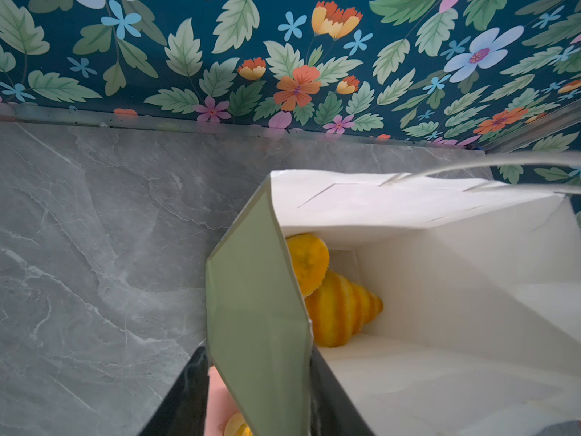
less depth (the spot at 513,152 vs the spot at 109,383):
the spot at 109,383
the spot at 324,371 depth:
7.9 cm
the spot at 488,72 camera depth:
45.2 cm
